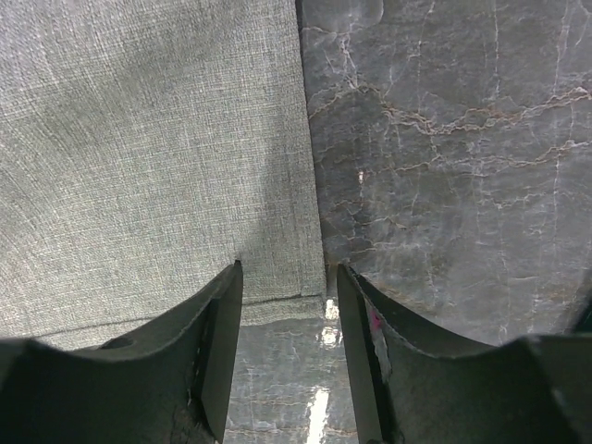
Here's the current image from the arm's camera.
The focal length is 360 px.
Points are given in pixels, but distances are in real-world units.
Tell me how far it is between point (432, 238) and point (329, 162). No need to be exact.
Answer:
5 cm
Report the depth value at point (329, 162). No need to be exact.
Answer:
14 cm
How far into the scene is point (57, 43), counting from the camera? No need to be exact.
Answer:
13 cm
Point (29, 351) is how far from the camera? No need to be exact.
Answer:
3 cm
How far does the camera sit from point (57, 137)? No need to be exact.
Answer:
14 cm
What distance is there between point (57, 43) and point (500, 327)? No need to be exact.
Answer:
22 cm
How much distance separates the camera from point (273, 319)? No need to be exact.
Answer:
16 cm
